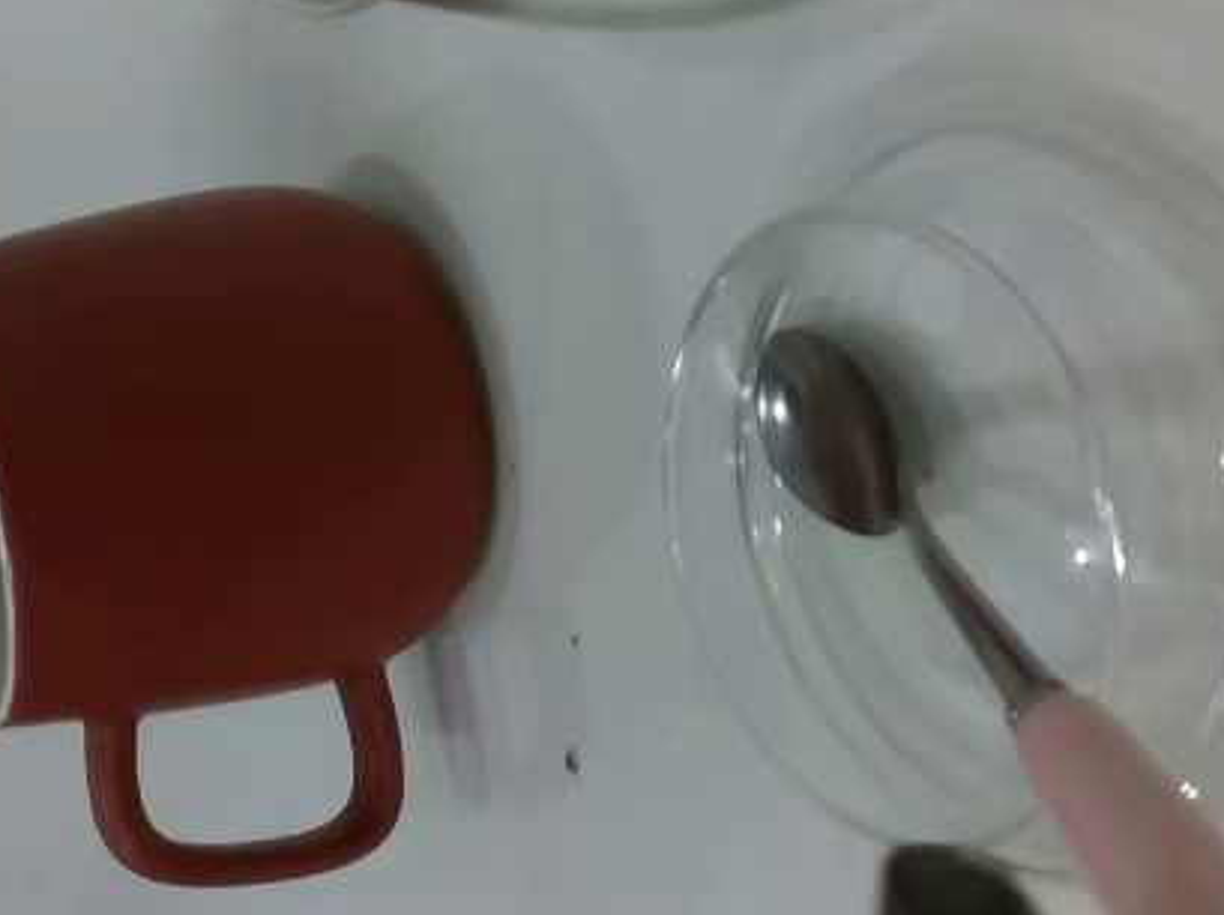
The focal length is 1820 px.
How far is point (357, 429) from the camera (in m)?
0.301
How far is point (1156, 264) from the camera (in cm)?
19.4
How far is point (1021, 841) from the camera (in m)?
0.229
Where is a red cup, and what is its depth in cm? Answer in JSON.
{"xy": [187, 432], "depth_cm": 28.7}
